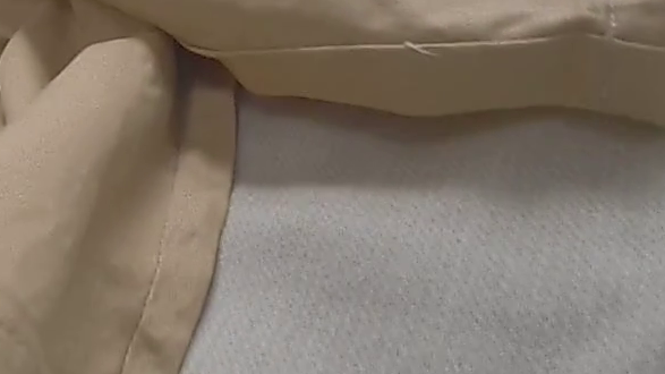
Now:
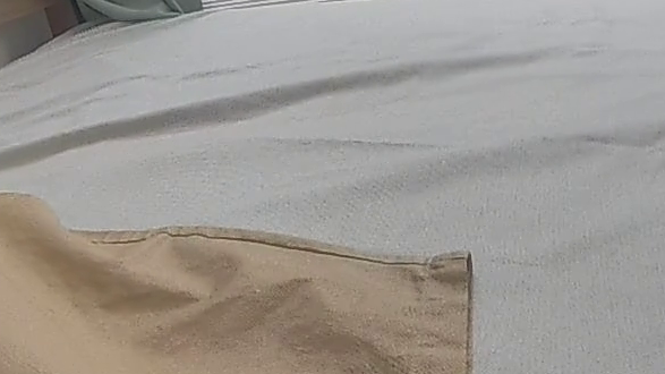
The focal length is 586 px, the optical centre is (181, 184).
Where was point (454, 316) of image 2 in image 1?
out of view
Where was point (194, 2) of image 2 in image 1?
out of view
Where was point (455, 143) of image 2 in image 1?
out of view
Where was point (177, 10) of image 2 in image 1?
out of view
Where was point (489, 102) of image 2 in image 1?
out of view
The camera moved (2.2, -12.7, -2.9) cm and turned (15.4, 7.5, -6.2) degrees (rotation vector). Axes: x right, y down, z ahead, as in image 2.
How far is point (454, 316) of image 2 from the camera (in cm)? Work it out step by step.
In image 1: out of view, so can't triangulate
Depth by eye ≈ 26.6 cm
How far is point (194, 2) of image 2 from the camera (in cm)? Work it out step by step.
In image 1: out of view, so can't triangulate
Depth by eye ≈ 136.2 cm
